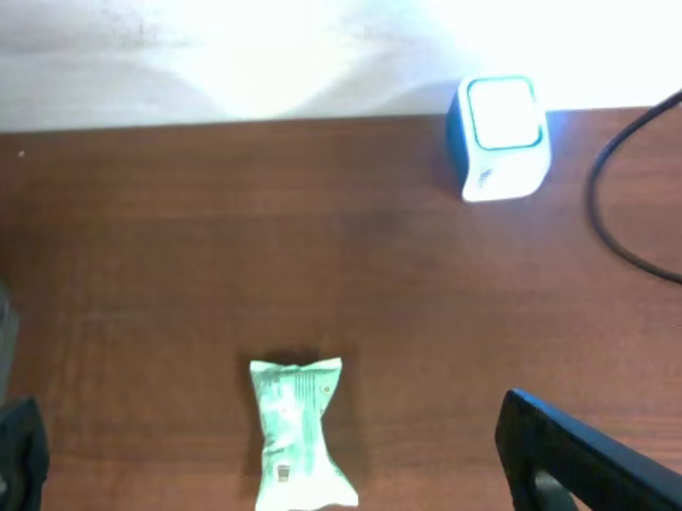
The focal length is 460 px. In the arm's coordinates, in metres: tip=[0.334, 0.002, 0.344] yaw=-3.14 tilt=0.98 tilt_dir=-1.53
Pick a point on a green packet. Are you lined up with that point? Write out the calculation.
Green packet: pixel (306, 483)
Going straight down, the gripper lands at: (295, 498)
Error right in the image ≈ 0.009 m
Error up in the image ≈ 0.010 m
Image right, in the arm's axes = (cos(yaw), sin(yaw)) = (cos(-3.14), sin(-3.14)) = (-1.000, -0.002)
Image up, in the arm's axes = (-sin(yaw), cos(yaw)) = (0.002, -1.000)
Move = error right × image right + error up × image up = 0.009 × (-1.000, -0.002) + 0.010 × (0.002, -1.000) = (-0.009, -0.010) m
Goal = tip + move = (0.334, 0.002) + (-0.009, -0.010) = (0.325, -0.008) m
Distance to move = √((-0.009)² + (-0.010)²) = 0.013 m
Lined up (within 0.02 m)? 0.013 < 0.02, so yes
